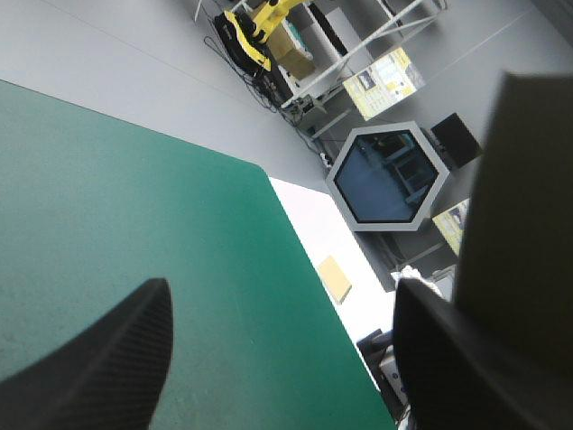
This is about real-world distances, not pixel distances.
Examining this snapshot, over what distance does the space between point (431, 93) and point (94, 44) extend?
10.775ft

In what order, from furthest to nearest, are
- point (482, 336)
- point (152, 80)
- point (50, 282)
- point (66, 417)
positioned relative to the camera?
point (152, 80), point (50, 282), point (482, 336), point (66, 417)

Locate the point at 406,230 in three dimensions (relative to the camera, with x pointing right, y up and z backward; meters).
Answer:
(1.129, -0.147, -4.232)

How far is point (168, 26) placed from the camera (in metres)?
3.195

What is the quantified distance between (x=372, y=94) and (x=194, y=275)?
4.153 metres

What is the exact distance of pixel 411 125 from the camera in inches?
167.59

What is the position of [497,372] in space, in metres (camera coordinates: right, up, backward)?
(0.035, -0.026, -0.076)

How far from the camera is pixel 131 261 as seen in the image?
54.1 cm

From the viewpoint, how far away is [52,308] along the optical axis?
0.429m

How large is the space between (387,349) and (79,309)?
0.960 meters

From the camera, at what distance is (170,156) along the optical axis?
0.743 meters

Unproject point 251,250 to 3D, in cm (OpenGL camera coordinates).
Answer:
(-6.2, -6.3, -78.7)

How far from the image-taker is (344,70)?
4.624 m

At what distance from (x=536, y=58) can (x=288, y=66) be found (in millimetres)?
2341

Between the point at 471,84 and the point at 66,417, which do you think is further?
the point at 471,84

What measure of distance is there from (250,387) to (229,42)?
3.863 m

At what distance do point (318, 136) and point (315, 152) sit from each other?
1.135ft

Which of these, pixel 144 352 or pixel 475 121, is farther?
pixel 475 121

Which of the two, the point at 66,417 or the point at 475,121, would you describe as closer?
the point at 66,417

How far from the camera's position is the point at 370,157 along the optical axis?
440.3cm

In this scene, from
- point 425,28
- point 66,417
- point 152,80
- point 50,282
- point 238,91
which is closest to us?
point 66,417

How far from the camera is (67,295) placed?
448 mm

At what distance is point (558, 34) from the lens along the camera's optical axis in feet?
13.332
